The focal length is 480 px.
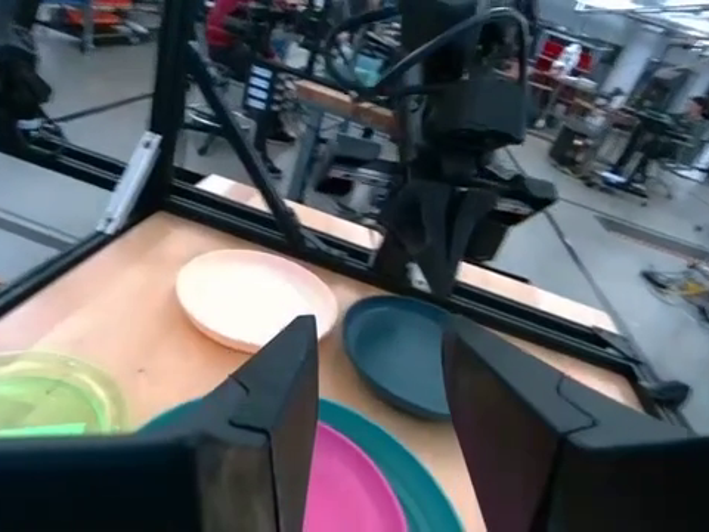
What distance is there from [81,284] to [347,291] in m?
0.33

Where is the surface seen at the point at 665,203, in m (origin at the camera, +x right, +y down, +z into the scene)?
(3.170, -0.640, 5.040)

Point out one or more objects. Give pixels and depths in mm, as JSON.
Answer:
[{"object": "navy plate", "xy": [409, 367], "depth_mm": 556}]

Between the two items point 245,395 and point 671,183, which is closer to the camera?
point 245,395

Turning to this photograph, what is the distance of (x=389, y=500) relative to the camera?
33.3 centimetres

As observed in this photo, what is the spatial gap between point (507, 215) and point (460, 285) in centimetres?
36.1

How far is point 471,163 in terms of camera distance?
1.151ft

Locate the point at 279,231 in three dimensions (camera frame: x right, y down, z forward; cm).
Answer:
(-11.0, -5.1, 70.2)

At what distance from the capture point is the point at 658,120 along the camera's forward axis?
189.87 inches

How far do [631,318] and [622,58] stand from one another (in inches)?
117.22

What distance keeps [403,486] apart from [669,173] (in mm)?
5669

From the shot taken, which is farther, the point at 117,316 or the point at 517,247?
the point at 517,247

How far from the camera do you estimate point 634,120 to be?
4886 millimetres

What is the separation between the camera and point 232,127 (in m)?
0.62

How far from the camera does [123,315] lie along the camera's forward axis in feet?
1.58

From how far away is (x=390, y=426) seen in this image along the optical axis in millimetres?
468

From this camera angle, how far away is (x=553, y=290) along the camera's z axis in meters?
3.00

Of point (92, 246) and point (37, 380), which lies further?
point (92, 246)
